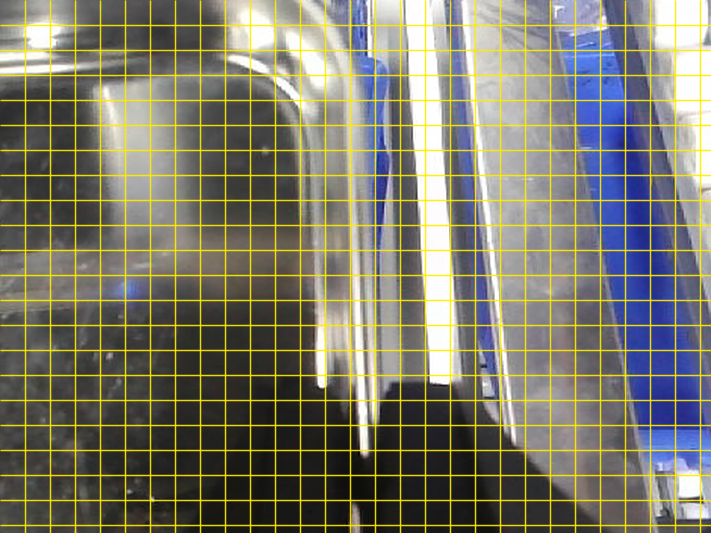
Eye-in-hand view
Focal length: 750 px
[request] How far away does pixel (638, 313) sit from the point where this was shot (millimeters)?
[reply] 769 millimetres
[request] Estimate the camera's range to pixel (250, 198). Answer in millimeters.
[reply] 185 millimetres
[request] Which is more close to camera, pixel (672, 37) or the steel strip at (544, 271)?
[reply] the steel strip at (544, 271)
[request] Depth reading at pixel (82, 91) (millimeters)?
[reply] 190 millimetres
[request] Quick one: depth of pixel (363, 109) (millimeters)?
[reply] 174 millimetres
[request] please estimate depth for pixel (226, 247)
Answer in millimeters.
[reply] 184 millimetres
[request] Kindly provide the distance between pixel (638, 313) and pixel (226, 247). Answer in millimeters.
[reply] 668 millimetres
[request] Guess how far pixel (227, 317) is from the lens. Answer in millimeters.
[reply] 181 millimetres
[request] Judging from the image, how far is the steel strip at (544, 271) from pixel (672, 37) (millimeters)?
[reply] 141 millimetres
